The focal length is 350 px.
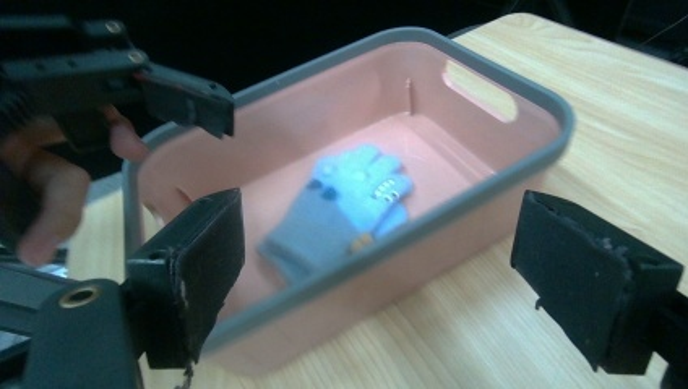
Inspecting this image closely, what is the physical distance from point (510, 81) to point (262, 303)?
20.9cm

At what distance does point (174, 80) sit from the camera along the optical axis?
0.152m

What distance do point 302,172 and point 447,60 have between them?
0.161m

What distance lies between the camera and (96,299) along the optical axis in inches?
2.34

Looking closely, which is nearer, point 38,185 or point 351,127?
point 38,185

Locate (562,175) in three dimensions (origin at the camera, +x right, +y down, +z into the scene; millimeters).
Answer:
(175, -15, 280)

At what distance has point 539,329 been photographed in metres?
0.210

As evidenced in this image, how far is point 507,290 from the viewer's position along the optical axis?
23.0cm

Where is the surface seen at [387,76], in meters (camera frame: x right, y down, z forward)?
(0.042, -0.112, 0.337)

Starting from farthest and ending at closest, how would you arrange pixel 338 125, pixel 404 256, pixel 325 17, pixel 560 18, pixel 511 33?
pixel 560 18, pixel 325 17, pixel 511 33, pixel 338 125, pixel 404 256

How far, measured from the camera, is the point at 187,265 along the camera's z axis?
0.218 ft

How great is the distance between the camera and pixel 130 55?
152mm

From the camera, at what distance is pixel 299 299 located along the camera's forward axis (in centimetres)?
16.4

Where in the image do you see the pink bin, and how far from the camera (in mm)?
[520, 174], 184 mm

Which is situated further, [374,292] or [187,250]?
[374,292]

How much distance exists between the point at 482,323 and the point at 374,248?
0.105m

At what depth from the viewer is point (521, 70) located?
1.252 ft

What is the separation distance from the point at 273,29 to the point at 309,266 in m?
0.972
